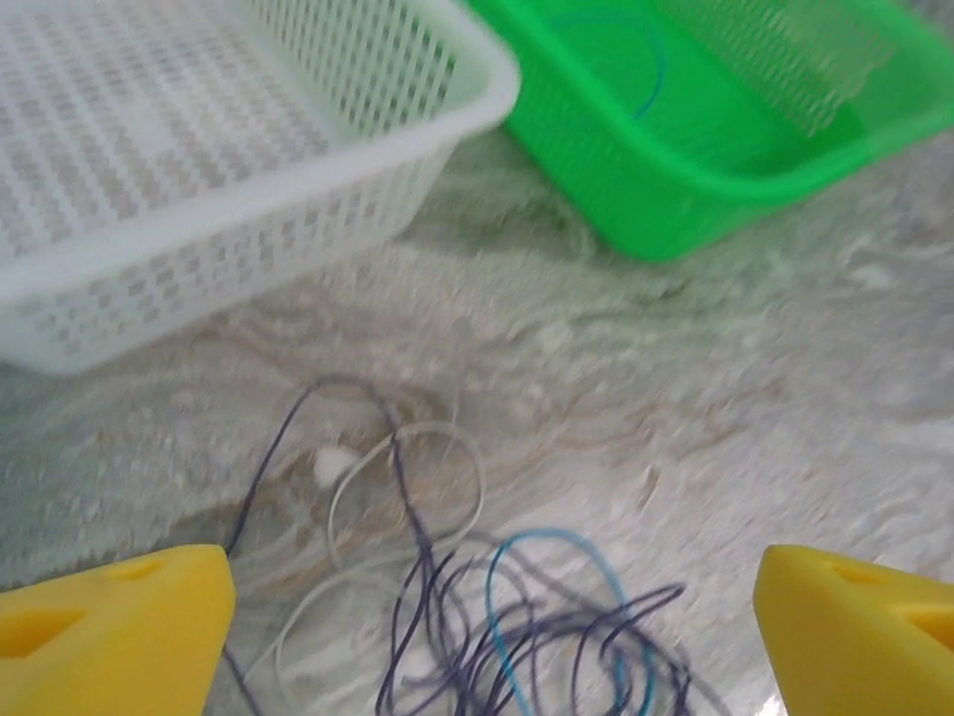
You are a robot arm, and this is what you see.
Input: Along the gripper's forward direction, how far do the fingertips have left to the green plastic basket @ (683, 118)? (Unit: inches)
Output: About 15.5 in.
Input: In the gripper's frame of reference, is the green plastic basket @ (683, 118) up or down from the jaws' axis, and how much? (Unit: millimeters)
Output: Up: 47 mm.
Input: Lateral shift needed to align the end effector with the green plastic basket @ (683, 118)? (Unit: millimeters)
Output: Right: 140 mm.
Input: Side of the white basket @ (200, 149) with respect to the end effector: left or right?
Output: Left.
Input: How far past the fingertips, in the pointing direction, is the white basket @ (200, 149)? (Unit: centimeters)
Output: About 27.9 cm.
